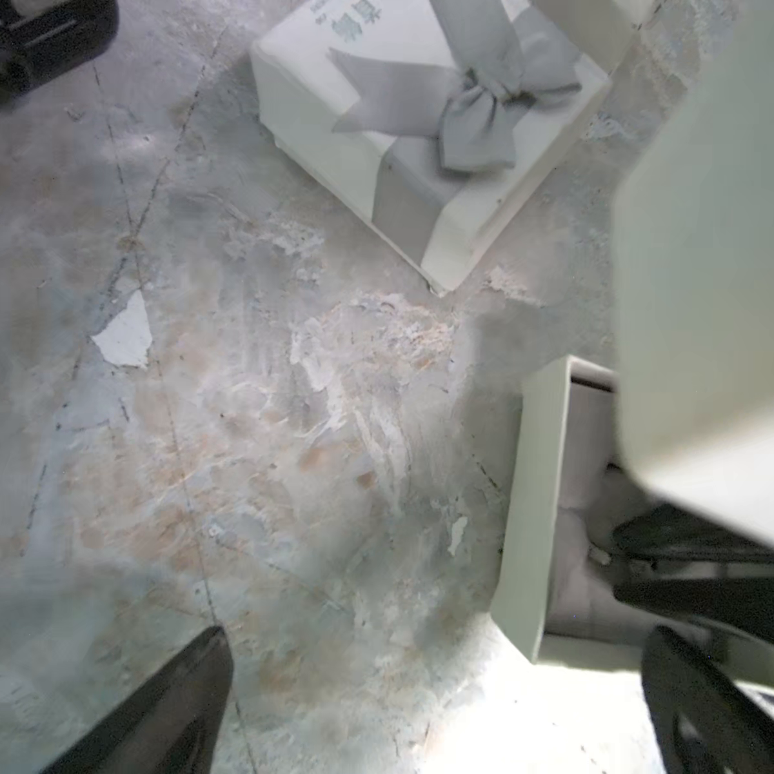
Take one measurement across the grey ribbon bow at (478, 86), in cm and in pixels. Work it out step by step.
Actual span ≈ 6.3 cm
Opposite edges: (354, 86), (580, 86)
Span in pixels = 580 − 354 = 226 px
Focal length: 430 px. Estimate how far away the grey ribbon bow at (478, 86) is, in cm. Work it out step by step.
Depth = focal length × actual span / span in pixels = 430 × 6.3 / 226 = 12.0 cm
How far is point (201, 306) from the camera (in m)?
0.132
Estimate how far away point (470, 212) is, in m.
0.111
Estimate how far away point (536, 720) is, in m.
0.130
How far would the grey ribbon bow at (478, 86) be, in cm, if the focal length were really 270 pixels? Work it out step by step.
Depth = focal length × actual span / span in pixels = 270 × 6.3 / 226 = 7.5 cm
